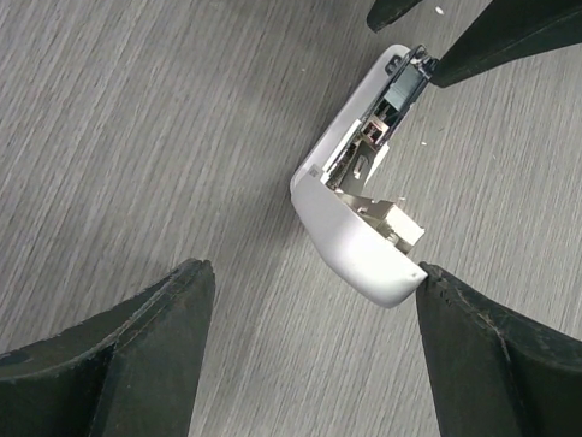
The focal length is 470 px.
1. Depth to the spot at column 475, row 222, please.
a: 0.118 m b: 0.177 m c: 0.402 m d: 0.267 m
d
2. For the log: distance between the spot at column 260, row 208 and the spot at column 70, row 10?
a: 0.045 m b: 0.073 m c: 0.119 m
c
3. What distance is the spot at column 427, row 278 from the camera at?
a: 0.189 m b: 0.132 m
b
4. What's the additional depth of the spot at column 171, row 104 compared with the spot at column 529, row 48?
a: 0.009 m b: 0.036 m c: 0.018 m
b
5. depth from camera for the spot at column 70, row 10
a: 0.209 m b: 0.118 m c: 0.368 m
a
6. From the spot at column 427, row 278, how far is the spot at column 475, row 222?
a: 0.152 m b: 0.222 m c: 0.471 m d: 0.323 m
a
